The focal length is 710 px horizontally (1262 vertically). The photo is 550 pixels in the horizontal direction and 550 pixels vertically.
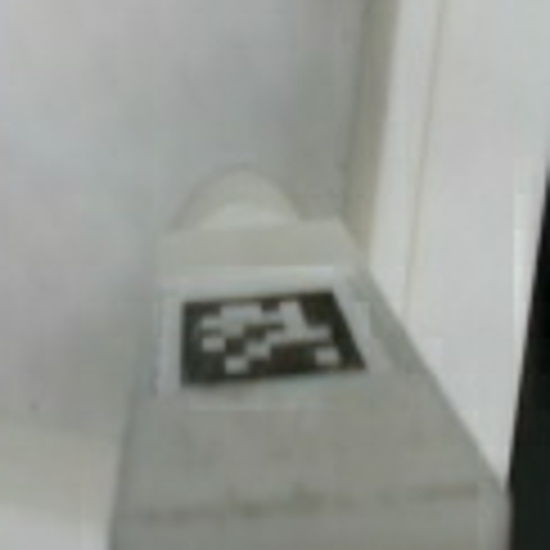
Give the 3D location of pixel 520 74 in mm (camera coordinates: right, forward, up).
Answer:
(40, 120, 19)

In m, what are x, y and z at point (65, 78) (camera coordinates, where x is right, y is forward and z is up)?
(-0.042, 0.140, 0.022)

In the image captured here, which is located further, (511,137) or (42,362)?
(42,362)

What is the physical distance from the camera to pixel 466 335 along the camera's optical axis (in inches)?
4.92

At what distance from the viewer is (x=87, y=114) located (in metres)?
0.142

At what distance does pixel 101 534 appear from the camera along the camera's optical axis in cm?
12.4

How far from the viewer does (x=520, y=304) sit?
4.91 inches

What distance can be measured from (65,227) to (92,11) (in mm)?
25

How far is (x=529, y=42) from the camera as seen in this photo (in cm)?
12.0

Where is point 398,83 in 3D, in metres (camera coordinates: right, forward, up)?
(0.021, 0.120, 0.018)

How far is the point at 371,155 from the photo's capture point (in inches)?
4.98

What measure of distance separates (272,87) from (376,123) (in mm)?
27

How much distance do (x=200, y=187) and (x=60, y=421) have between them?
4.1cm

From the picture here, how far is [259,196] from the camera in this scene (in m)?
0.142

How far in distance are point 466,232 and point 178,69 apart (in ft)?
0.193

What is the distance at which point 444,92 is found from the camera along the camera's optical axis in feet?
0.395

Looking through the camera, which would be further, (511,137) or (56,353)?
(56,353)

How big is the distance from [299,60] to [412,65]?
30 millimetres

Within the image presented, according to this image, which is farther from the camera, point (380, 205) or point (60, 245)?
point (60, 245)

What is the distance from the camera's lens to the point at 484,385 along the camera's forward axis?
0.414ft
